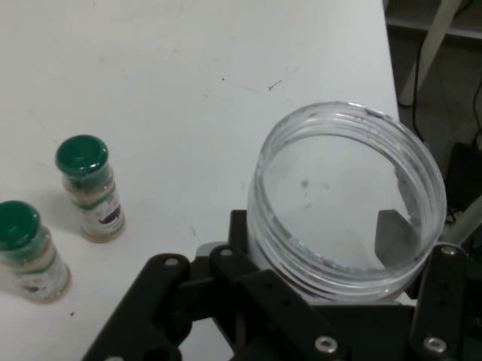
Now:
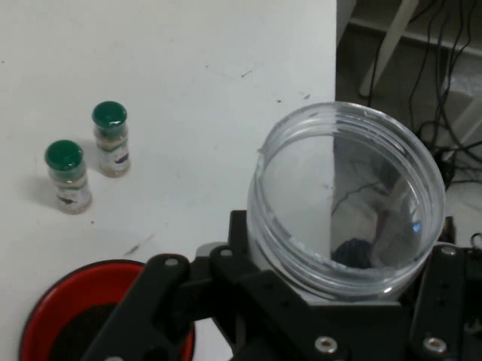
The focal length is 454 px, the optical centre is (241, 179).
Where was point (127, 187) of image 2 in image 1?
[122, 255]
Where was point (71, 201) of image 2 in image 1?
[37, 289]
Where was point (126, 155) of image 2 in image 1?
[115, 210]
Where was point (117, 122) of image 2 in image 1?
[94, 165]
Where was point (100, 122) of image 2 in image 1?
[69, 170]
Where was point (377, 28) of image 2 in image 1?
[416, 27]
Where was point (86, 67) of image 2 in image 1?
[67, 94]
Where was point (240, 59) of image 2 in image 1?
[265, 67]
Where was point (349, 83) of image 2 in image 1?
hidden
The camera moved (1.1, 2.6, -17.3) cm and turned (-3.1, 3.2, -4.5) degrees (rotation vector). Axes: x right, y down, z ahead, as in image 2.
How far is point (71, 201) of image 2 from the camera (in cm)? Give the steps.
In image 1: (37, 289)
Lens distortion: small
With the camera's turn undone = (37, 289) rotated by (3.1, -3.2, 4.5) degrees = (1, 248)
Disparity in x = 1 - 71 = -70 px
Pixels from centre = 1 - 241 = -240 px
Depth = (focal length * move right - pixels from centre * move ahead) / disparity = (454 * 1.1 - (-240) * (-17.3)) / (-70) = (499.4 - 4152) / (-70) = -3652.6 / (-70) = 52.2 cm
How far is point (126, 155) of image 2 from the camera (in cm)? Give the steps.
In image 1: (115, 210)
Lens distortion: small
With the camera's turn undone = (115, 210) rotated by (3.1, -3.2, 4.5) degrees = (86, 175)
Disparity in x = 86 - 126 = -40 px
Pixels from centre = 86 - 241 = -155 px
Depth = (focal length * move right - pixels from centre * move ahead) / disparity = (454 * 1.1 - (-155) * (-17.3)) / (-40) = (499.4 - 2681.5) / (-40) = -2182.1 / (-40) = 54.6 cm
